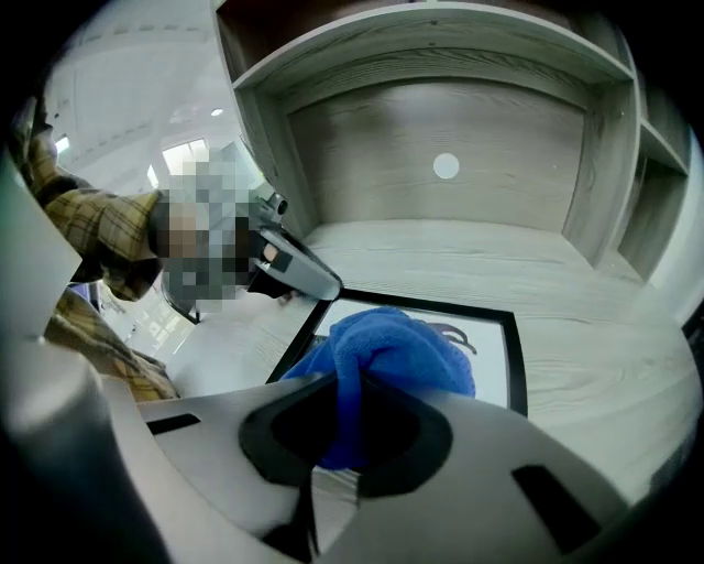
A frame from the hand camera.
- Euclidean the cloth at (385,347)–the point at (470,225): 33 centimeters
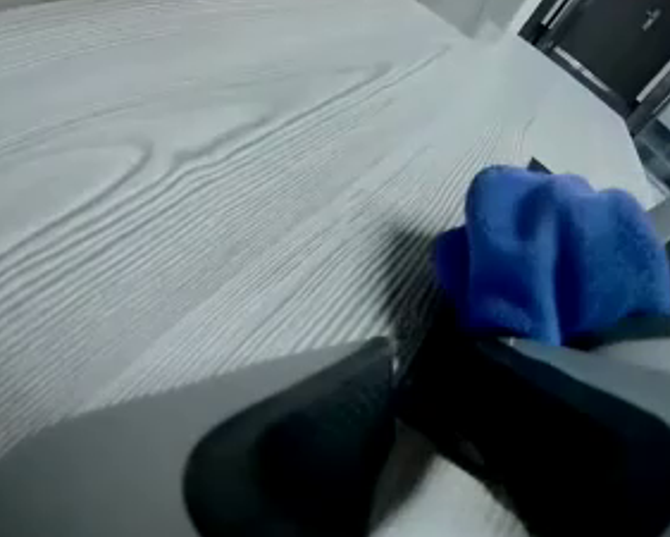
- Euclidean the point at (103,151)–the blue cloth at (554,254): 15 centimeters
